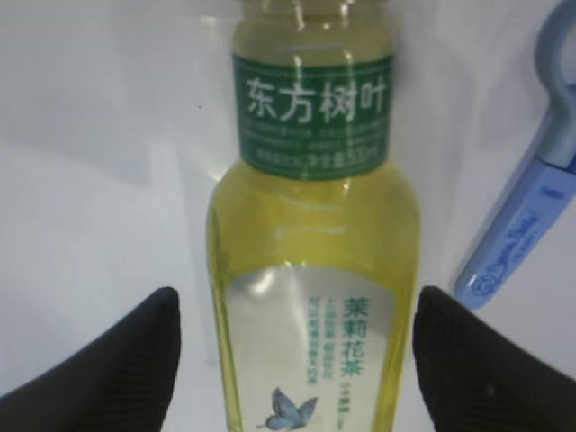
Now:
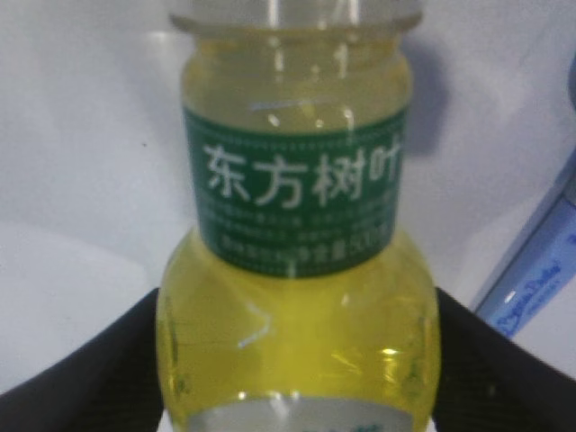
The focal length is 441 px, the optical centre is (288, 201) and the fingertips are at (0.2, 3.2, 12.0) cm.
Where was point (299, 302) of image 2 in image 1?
[309, 199]
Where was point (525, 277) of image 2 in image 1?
[507, 227]
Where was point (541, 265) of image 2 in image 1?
[521, 216]
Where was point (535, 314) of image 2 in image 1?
[519, 263]
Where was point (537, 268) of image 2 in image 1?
[518, 219]
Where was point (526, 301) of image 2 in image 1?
[510, 250]
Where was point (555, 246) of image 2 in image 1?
[532, 197]
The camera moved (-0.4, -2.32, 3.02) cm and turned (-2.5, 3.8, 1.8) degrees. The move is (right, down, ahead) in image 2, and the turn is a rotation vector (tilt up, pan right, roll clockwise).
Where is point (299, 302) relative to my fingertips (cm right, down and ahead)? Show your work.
Match in image 1: (309, 199)
Lens distortion: small
Corrected for the turn = (309, 199) rotated by (2.5, -3.8, -1.8) degrees = (279, 180)
Disparity in y = 180 - 302 = -122 px
Pixels from centre = 180 - 201 = -21 px
Depth = (focal length · move down - pixels from centre · move ahead) / disparity = (441 · (-2.32) - (-21) · 3.02) / (-122) = (-1023.12 - (-63.42)) / (-122) = -959.7 / (-122) = 7.9 cm
Right of the camera = (x - centre x) · depth / focal length = (299 - 288) · 7.9 / 441 = 0.2 cm
Down from the camera = (y - centre y) · depth / focal length = (302 - 201) · 7.9 / 441 = 1.8 cm
Offset = (right, down, depth) - fingertips = (0.2, 1.8, 7.9) - (0.2, 3.2, 12.0) = (0.0, -1.4, -4.1) cm
Would closing now pinch that exact spot? no
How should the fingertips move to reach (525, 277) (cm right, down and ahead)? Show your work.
Match in image 1: (507, 227)
Lens distortion: small
Corrected for the turn = (507, 227) rotated by (2.5, -3.8, -1.8) degrees = (472, 201)
Disparity in y = 201 - 277 = -76 px
Pixels from centre = 201 - 201 = 0 px
Depth = (focal length · move down - pixels from centre · move ahead) / disparity = (441 · (-2.32) - 0 · 3.02) / (-76) = (-1023.12 - 0) / (-76) = -1023.12 / (-76) = 13.5 cm
Right of the camera = (x - centre x) · depth / focal length = (525 - 288) · 13.5 / 441 = 7.3 cm
Down from the camera = (y - centre y) · depth / focal length = (277 - 201) · 13.5 / 441 = 2.3 cm
Offset = (right, down, depth) - fingertips = (7.3, 2.3, 13.5) - (0.2, 3.2, 12.0) = (7.1, -0.9, 1.5) cm
Would closing now pinch that exact spot? no
